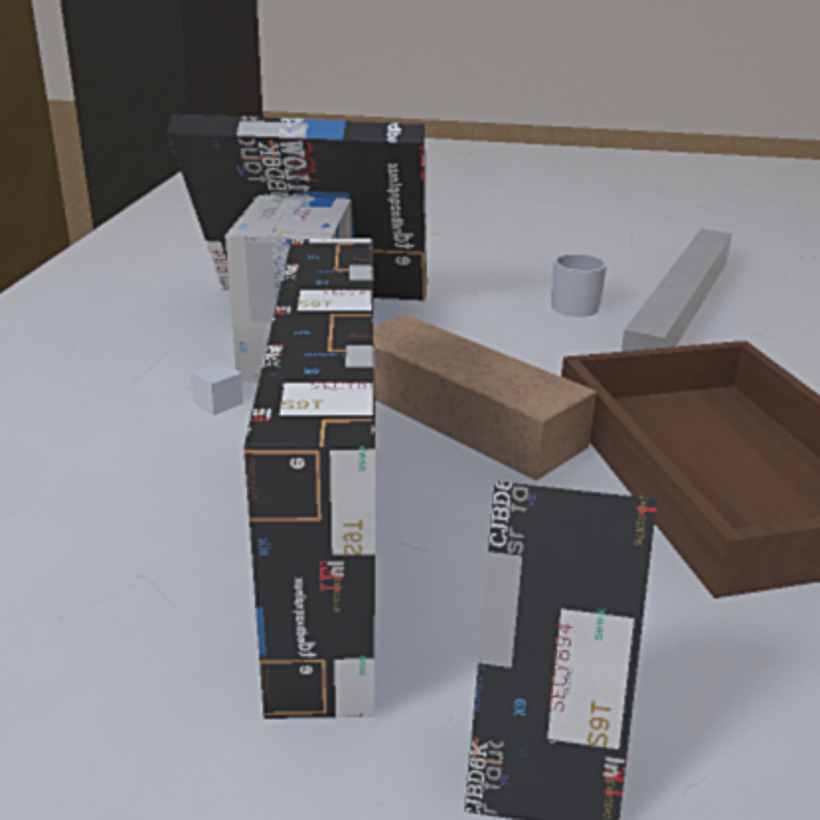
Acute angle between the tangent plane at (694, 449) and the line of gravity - 90°
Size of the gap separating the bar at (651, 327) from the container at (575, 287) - 32 millimeters
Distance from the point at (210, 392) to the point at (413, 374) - 101 millimeters
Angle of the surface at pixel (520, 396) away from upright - 89°
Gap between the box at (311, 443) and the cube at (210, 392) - 48 millimeters
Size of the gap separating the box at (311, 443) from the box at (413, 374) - 29 millimeters
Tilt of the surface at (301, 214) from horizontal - 0°
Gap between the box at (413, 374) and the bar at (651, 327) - 87 millimeters
